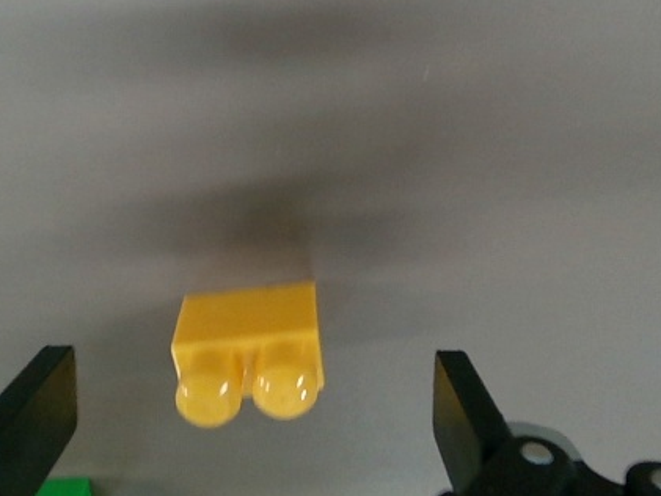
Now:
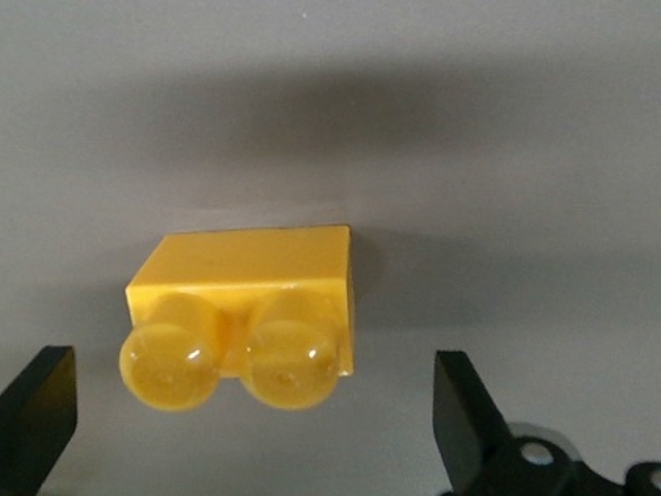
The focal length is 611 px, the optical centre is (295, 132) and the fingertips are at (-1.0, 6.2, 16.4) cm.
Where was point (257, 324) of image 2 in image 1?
[262, 366]
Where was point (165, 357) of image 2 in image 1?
[206, 393]
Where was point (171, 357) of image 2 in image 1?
[210, 392]
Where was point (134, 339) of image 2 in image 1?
[184, 384]
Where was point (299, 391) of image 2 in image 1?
[294, 404]
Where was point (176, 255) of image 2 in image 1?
[198, 314]
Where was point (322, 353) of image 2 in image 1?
[306, 380]
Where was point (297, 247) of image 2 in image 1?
[281, 304]
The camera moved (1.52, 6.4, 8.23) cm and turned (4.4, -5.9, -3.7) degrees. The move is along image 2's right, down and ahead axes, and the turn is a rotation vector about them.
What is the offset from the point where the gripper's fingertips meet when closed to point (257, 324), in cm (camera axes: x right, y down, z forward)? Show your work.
In image 1: (262, 366)
Lens distortion: small
With the camera's turn undone = (262, 366) rotated by (-4.4, 5.9, 3.7) degrees = (308, 420)
Shift in y = 420 - 324 = 96 px
Pixels from centre = 420 - 132 = 288 px
Depth = (focal length · move down - pixels from centre · move ahead) / shift = (611 · 6.4 - 288 · 8.23) / 96 = (3910.4 - 2370.24) / 96 = 1540.16 / 96 = 16.0 cm
Right of the camera = (x - centre x) · depth / focal length = (257 - 295) · 16.0 / 611 = -1.0 cm
Down from the camera = (y - centre y) · depth / focal length = (324 - 132) · 16.0 / 611 = 5.0 cm
From the fingertips = (right, down, depth) - fingertips = (-1.0, 5.0, 16.0) - (-1.0, 6.2, 16.4) = (0.0, -1.2, -0.4) cm
Between the fingers? maybe
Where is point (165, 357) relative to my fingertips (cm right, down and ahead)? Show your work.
In image 1: (206, 393)
Lens distortion: small
With the camera's turn undone = (206, 393) rotated by (-4.4, 5.9, 3.7) degrees = (249, 443)
Shift in y = 443 - 357 = 86 px
Pixels from centre = 443 - 132 = 311 px
Depth = (focal length · move down - pixels from centre · move ahead) / shift = (611 · 6.4 - 311 · 8.23) / 86 = (3910.4 - 2559.53) / 86 = 1350.87 / 86 = 15.7 cm
Right of the camera = (x - centre x) · depth / focal length = (165 - 295) · 15.7 / 611 = -3.3 cm
Down from the camera = (y - centre y) · depth / focal length = (357 - 132) · 15.7 / 611 = 5.8 cm
From the fingertips = (right, down, depth) - fingertips = (-3.3, 5.8, 15.7) - (-1.0, 6.2, 16.4) = (-2.3, -0.4, -0.7) cm
Between the fingers? maybe
